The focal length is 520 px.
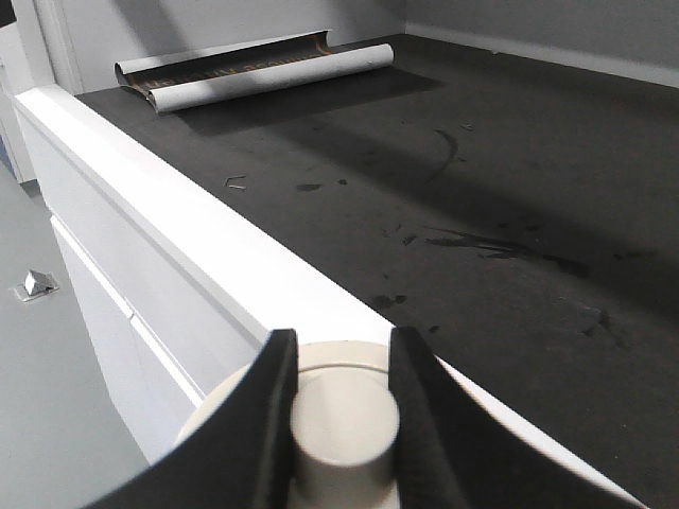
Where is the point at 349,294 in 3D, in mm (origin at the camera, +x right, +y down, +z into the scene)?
(8, 39, 358)

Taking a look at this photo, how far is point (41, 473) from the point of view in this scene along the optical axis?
123.6 centimetres

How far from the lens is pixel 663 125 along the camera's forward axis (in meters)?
0.69

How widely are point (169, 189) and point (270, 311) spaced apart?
0.686ft

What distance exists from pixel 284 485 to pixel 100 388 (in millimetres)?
1554

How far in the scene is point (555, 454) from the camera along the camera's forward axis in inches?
9.97

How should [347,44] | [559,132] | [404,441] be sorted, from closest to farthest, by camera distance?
[404,441] → [559,132] → [347,44]

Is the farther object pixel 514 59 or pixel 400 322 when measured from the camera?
pixel 514 59

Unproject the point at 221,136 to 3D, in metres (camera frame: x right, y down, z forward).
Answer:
(-0.149, -0.128, 0.670)

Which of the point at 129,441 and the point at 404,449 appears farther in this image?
the point at 129,441

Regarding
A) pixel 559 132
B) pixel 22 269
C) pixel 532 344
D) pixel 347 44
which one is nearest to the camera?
pixel 532 344

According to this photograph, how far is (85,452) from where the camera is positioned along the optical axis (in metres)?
1.28

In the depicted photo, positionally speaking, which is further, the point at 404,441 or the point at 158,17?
the point at 158,17

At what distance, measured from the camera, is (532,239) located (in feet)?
1.50

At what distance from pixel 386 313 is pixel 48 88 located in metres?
0.67

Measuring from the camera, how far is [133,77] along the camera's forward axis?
0.84 meters

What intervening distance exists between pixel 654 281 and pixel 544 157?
237 millimetres

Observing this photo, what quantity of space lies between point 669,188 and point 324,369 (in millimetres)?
531

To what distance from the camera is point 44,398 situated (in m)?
1.43

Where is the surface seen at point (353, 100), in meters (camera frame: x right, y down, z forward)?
(0.023, -0.206, 0.791)

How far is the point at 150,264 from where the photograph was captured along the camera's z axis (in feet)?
1.75

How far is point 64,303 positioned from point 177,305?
149.5 centimetres

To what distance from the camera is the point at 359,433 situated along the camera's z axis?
107 millimetres
